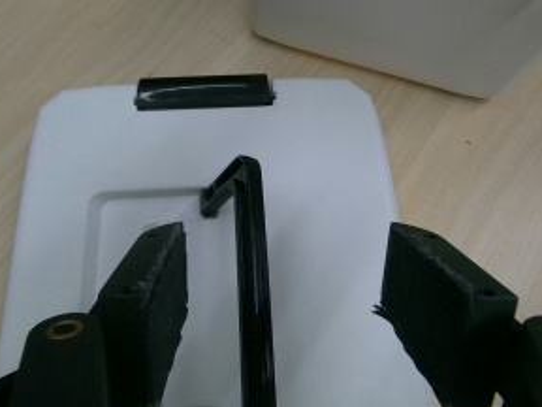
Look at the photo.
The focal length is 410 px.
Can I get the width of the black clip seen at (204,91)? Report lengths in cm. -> 1.6 cm
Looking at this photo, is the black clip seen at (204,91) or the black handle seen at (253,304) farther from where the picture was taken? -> The black clip
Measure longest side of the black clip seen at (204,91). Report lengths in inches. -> 2.7 in
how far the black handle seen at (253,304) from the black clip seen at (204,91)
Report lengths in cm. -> 12.1 cm
